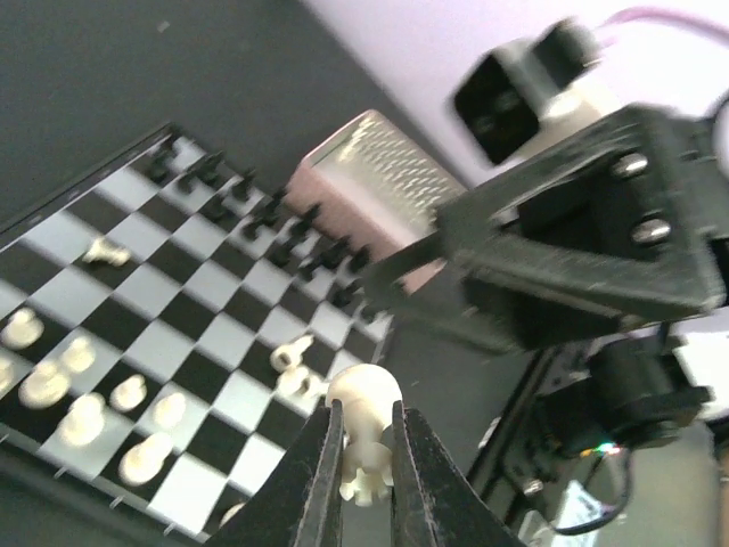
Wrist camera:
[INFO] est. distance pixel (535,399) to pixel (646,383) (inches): 4.9
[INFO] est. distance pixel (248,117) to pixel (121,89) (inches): 4.9
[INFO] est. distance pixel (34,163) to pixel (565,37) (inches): 14.0
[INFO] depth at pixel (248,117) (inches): 19.2
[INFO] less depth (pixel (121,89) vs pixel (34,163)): pixel (34,163)
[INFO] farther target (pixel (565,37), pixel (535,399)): pixel (535,399)
